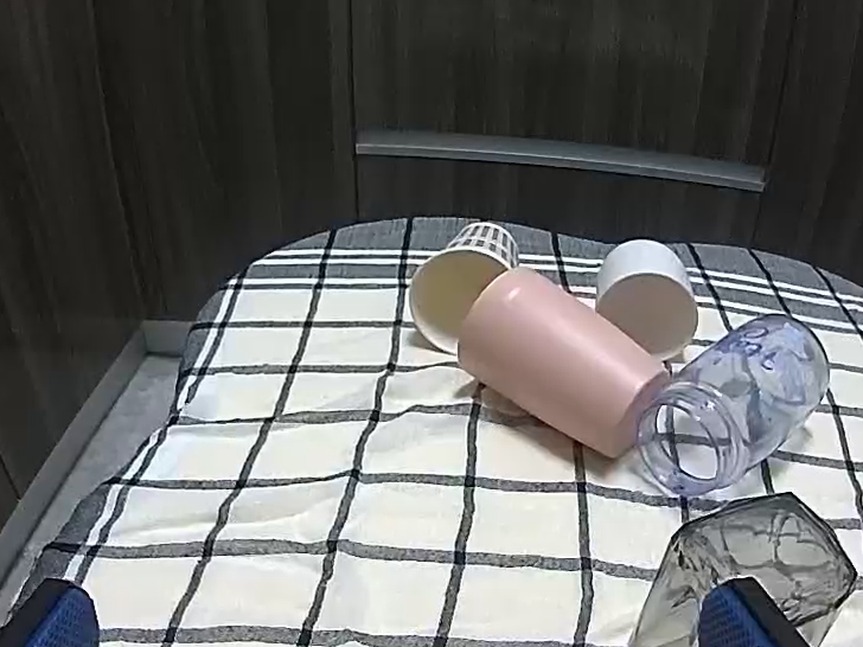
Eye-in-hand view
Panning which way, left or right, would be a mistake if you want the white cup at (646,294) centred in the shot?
left

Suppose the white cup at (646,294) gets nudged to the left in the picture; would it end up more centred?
yes

